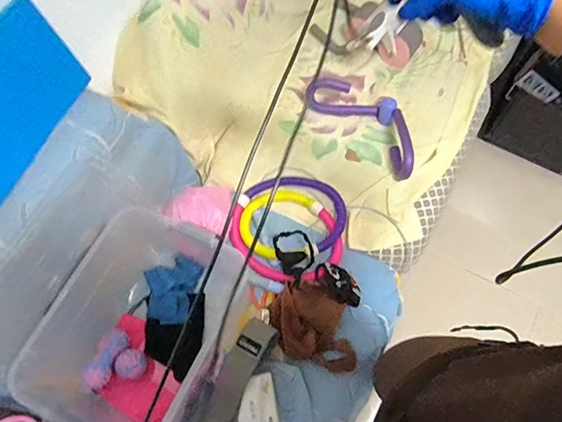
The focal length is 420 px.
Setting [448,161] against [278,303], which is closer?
[278,303]

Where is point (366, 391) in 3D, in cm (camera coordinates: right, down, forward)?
(21.0, 44.3, 96.8)

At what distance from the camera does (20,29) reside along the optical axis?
2.793ft

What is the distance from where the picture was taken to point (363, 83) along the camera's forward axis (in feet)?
4.50

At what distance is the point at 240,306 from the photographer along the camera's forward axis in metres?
1.05

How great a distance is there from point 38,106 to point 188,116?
35.2 centimetres

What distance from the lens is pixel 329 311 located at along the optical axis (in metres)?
1.01

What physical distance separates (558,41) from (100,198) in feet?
2.98

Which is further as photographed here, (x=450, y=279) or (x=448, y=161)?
(x=450, y=279)

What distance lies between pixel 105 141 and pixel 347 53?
77.3cm

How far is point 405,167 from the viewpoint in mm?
1171

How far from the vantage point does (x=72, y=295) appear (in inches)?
37.64

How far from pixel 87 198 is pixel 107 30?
89.5 centimetres

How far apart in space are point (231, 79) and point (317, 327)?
72.3cm

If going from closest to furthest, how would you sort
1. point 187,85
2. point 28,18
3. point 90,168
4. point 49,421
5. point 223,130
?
point 49,421 < point 28,18 < point 90,168 < point 187,85 < point 223,130

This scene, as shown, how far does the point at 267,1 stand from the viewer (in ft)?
4.15

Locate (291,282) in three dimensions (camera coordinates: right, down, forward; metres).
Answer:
(0.030, 0.180, 1.026)

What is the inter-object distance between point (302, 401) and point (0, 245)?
711 millimetres

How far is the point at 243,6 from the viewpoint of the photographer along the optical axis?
120.7cm

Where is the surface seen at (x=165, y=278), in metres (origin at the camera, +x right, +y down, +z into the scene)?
(-0.293, 0.178, 1.085)

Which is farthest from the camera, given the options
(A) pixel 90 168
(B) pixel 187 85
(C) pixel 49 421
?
(B) pixel 187 85

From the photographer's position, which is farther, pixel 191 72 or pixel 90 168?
pixel 191 72

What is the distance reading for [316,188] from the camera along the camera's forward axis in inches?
46.22
